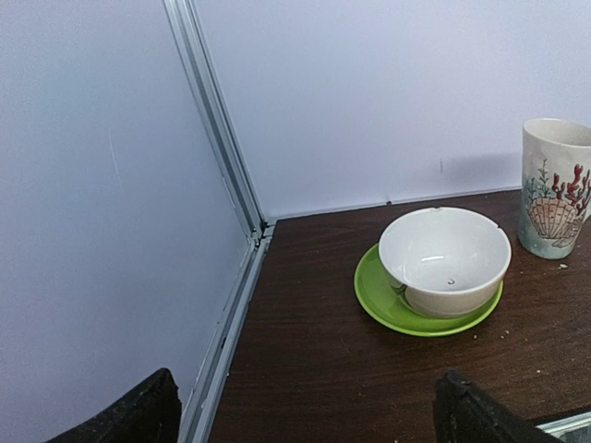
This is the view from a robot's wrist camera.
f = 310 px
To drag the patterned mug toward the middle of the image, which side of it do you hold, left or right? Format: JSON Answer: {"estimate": "left"}
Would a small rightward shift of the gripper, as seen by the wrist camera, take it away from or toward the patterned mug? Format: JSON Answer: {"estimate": "toward"}
